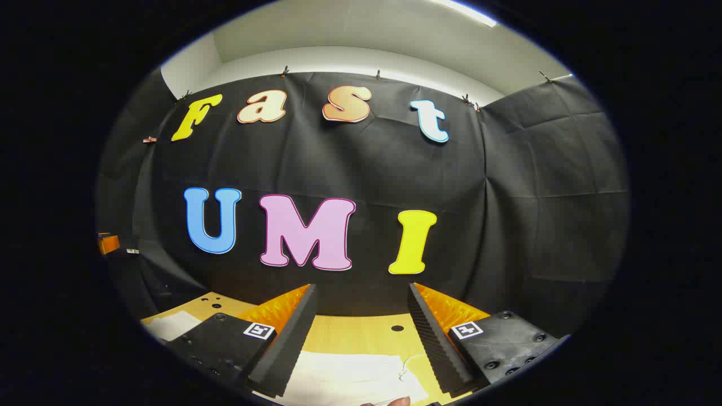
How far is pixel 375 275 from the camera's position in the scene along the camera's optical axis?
71.1cm

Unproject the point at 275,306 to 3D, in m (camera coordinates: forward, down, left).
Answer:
(0.095, 0.076, 0.059)

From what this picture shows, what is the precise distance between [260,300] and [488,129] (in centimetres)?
163.3

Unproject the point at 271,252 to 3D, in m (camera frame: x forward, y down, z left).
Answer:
(0.608, 0.193, 0.346)

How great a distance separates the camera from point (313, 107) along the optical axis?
656mm

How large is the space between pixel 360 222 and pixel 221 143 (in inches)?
28.57

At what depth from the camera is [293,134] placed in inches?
24.94

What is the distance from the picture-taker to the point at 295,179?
0.64 m

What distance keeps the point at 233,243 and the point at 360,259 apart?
0.53 meters

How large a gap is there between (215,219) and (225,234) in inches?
3.53

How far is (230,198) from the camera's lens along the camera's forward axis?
0.57 metres

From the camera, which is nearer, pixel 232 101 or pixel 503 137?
pixel 232 101

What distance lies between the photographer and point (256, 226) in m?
0.60

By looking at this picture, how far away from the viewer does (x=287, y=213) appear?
0.62m

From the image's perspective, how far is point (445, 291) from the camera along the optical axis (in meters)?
0.78

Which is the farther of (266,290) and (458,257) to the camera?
(458,257)
